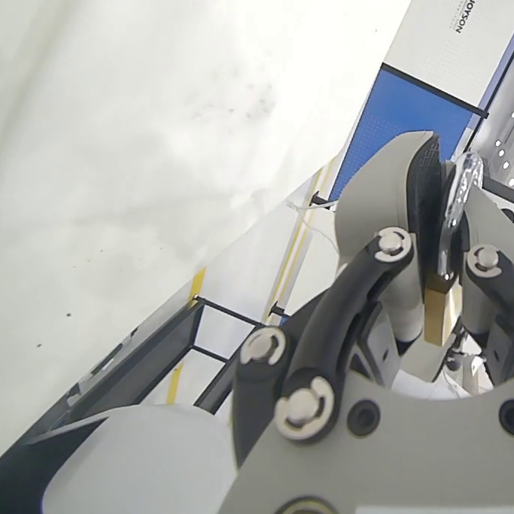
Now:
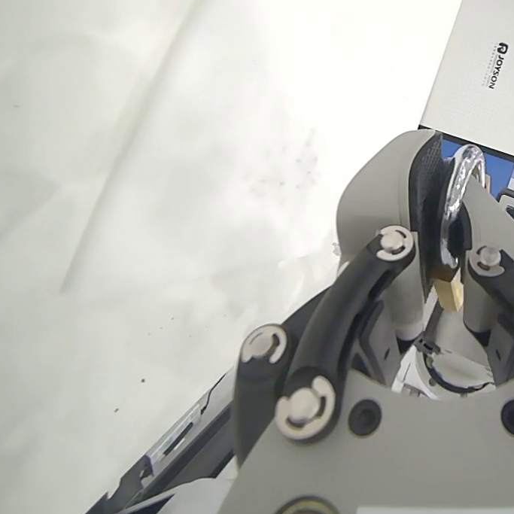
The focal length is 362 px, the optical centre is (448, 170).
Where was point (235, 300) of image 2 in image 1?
[174, 233]
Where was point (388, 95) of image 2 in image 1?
[355, 24]
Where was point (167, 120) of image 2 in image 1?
[96, 23]
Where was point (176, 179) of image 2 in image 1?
[106, 96]
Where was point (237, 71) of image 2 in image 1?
out of view
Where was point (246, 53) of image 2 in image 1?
out of view
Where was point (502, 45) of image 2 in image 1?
out of view
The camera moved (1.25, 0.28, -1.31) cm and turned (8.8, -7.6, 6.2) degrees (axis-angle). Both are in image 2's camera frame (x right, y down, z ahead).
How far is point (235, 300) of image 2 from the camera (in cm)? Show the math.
Match in image 1: (174, 233)
Lens distortion: too large to triangulate
Estimated depth ≈ 30.8 cm
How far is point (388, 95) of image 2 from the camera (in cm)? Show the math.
Match in image 1: (355, 24)
Lens distortion: small
With the camera's turn undone = (355, 24) rotated by (-8.8, 7.6, -6.2) degrees = (397, 96)
Parallax in x = 397 - 388 = 9 px, too small to triangulate
Estimated depth ≈ 49.0 cm
